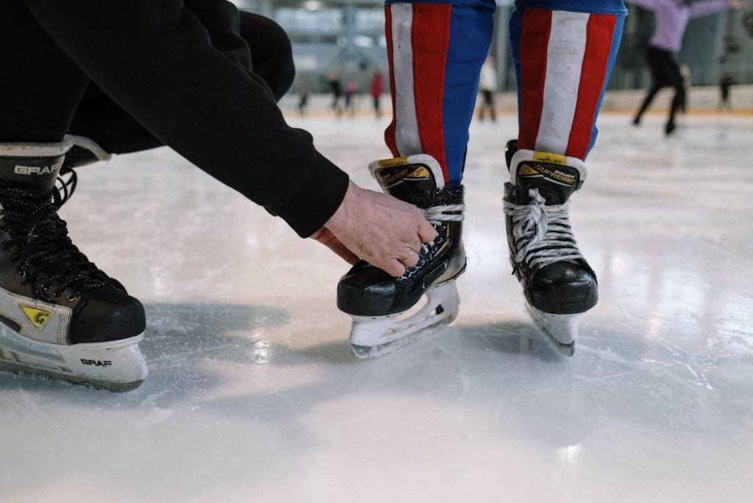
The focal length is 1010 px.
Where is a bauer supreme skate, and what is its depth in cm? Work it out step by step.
Position in the image: (548, 241)
Opposite edges: (532, 151), (566, 354)
Apparent size = √((566 - 532)² + (354 - 151)²) = 206 px
Physical size ≈ 25.1 cm
Depth = focal length · physical size / apparent size = 1010 · 25.1 / 206 = 123.1 cm
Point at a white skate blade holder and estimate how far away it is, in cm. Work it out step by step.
Position in the image: (406, 328)
Opposite edges: (351, 348), (459, 297)
Apparent size = √((459 - 351)² + (348 - 297)²) = 119 px
Physical size ≈ 14.5 cm
Depth = focal length · physical size / apparent size = 1010 · 14.5 / 119 = 123.1 cm
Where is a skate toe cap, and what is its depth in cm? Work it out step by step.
Position in the image: (107, 317)
Opposite edges: (70, 325), (143, 309)
Apparent size = √((143 - 70)² + (325 - 309)²) = 75 px
Physical size ≈ 7.8 cm
Depth = focal length · physical size / apparent size = 1010 · 7.8 / 75 = 105.0 cm
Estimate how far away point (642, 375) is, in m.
1.129
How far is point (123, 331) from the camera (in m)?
1.069
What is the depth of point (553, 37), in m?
1.219
